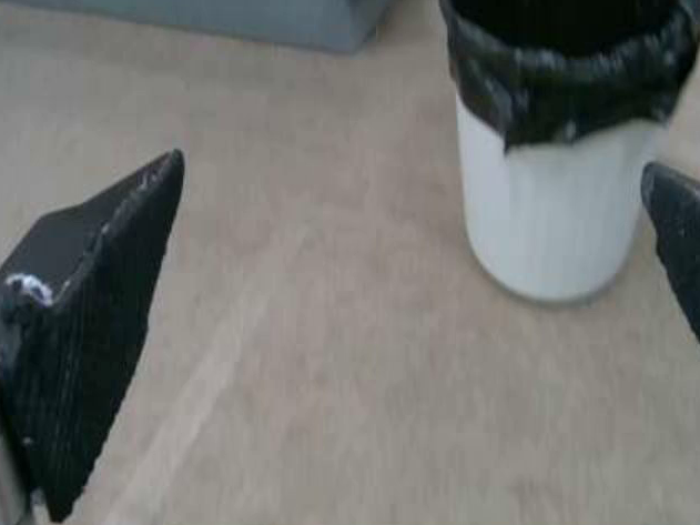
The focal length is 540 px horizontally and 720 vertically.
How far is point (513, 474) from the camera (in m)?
0.508
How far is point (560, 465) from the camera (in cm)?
50.8
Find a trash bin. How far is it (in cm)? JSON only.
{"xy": [577, 10], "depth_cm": 63.6}
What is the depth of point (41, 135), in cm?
97.5
